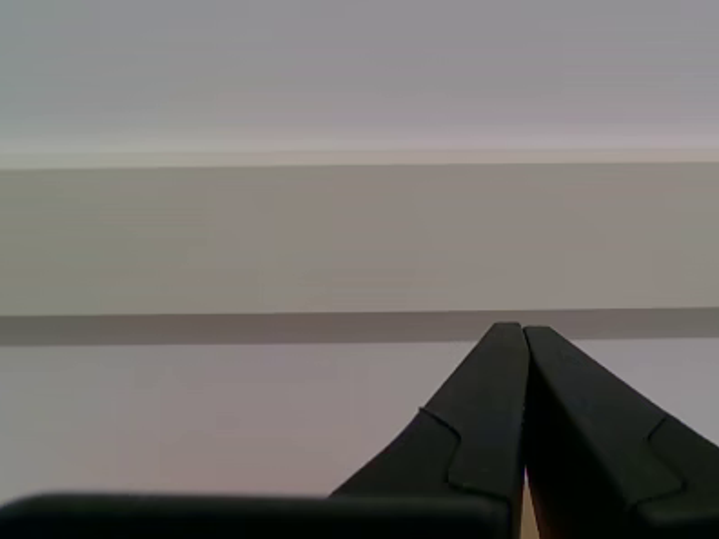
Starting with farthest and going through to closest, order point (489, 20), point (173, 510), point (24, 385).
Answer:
point (24, 385) > point (489, 20) > point (173, 510)

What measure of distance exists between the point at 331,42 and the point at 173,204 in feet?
0.470

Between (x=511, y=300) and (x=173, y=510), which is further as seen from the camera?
(x=511, y=300)

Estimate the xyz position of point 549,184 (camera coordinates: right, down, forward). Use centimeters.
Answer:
(11.7, -5.3, 42.3)

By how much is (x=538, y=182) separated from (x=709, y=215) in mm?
111

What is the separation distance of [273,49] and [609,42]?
203 millimetres

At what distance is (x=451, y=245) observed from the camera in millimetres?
451

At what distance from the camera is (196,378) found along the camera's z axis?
0.553 metres

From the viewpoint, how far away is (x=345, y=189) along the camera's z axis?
44.5 centimetres

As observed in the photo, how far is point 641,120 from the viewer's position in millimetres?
415

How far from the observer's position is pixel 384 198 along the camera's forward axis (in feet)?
1.457

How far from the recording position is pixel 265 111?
446mm

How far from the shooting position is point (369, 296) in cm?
47.9

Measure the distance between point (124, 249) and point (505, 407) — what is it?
0.441m

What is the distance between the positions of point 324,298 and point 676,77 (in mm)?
268

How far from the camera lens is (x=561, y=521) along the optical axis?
0.259 feet

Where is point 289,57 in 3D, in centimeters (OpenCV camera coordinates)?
(-4.2, -13.0, 43.0)

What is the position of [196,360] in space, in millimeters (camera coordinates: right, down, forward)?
(-118, 66, 546)

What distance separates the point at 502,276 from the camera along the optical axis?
17.92 inches

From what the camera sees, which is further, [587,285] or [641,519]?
[587,285]

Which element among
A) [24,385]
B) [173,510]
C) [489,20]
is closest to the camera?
[173,510]

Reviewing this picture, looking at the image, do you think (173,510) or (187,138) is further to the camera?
(187,138)

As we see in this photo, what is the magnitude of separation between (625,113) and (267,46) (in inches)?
8.80
